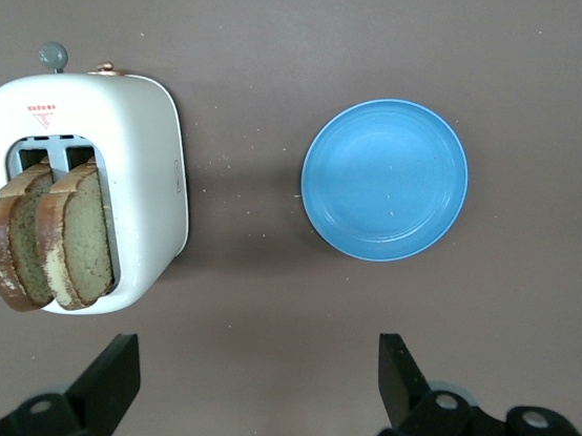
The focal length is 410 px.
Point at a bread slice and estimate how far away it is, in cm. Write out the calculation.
Pixel: (7, 214)
Edge pixels: (16, 177), (16, 309)
Span in pixels = 309 - 177 = 132 px
Physical span ≈ 10.3 cm
Distance = focal length · physical span / span in pixels = 410 · 10.3 / 132 = 32.0 cm
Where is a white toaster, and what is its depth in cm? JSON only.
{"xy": [112, 116], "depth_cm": 33.8}
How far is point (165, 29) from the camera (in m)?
0.47
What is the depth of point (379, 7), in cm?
46.1
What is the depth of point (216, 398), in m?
0.58
